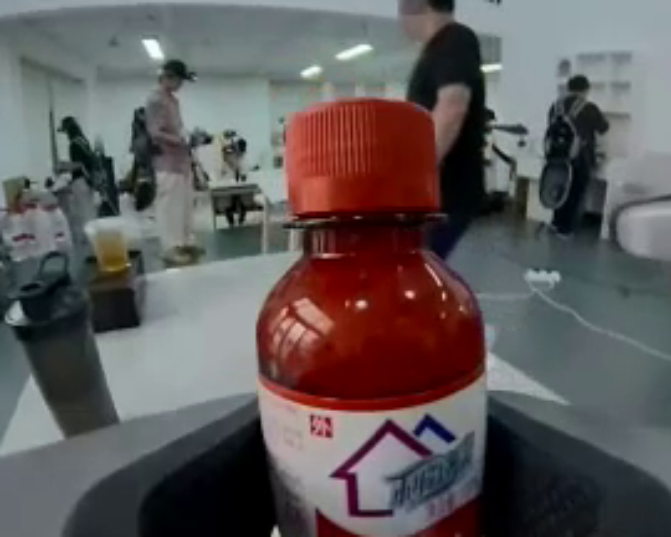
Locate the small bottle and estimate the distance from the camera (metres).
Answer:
[374, 446], 0.085 metres

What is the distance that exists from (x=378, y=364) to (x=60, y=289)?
40.7 centimetres

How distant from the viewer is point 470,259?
3.05 meters

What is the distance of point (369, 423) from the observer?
84mm

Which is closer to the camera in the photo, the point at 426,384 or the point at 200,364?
the point at 426,384

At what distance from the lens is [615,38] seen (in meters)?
2.86

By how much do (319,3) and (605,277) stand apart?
3.96m

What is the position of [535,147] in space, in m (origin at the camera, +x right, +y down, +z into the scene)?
(2.444, -1.435, 4.030)

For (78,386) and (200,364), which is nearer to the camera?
(78,386)

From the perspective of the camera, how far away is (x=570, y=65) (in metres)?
3.39

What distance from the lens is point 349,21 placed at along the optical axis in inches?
162.76

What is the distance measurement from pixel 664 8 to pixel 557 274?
9.765 feet

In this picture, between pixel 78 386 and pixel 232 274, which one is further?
pixel 232 274

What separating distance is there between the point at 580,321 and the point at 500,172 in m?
2.79

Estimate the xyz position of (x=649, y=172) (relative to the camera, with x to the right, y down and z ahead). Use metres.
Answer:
(3.008, -0.834, 2.808)

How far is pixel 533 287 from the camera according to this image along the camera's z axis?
2497mm

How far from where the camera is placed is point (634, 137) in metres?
2.96

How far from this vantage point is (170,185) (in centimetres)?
295.2
